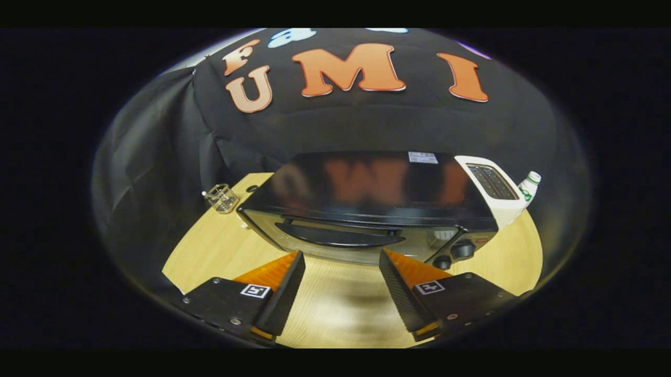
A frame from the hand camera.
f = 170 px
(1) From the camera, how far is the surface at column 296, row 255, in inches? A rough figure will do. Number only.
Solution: 5
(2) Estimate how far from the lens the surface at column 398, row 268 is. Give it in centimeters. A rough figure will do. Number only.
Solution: 11
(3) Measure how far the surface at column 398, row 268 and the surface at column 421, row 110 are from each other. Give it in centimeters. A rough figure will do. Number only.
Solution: 62
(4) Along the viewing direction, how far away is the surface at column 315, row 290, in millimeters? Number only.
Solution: 295
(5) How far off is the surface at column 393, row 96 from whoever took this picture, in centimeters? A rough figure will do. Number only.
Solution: 49
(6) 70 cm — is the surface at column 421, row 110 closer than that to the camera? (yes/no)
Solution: yes
